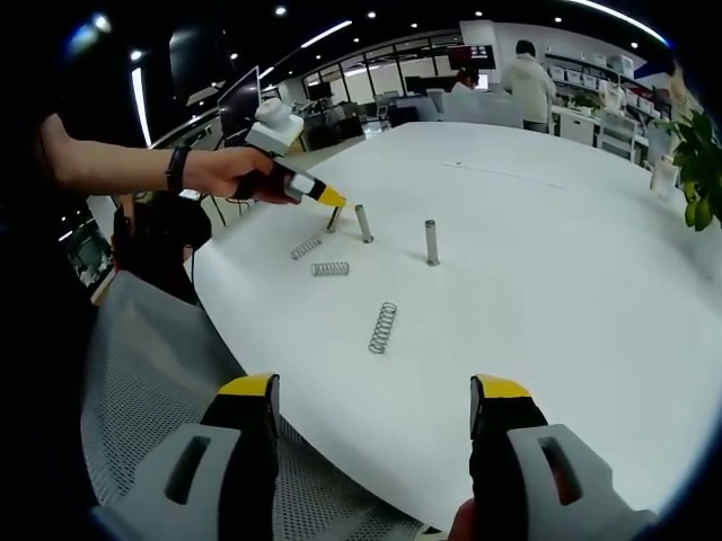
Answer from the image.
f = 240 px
Which is the far one, the point at column 452, row 443 or the point at column 560, row 209?
=> the point at column 560, row 209
Need to know if the point at column 335, row 258 is further from the camera than the point at column 487, row 240.
=> yes
How far is the point at column 533, row 311 from me, looking through this camera in centimetres? Round it.
=> roughly 20 centimetres
Estimate depth: the point at column 266, row 200. Answer in centimetres. Round it.
=> roughly 32 centimetres
How far off is the point at column 266, row 200 from the point at column 533, row 311 in centimetres? Round it.
=> roughly 38 centimetres
need distance the point at column 452, row 443 to the point at column 335, row 258
Answer in centimetres. Round it.
=> roughly 27 centimetres
Does the point at column 378, row 269 fall at a range of less than 54 centimetres from the camera?
=> yes
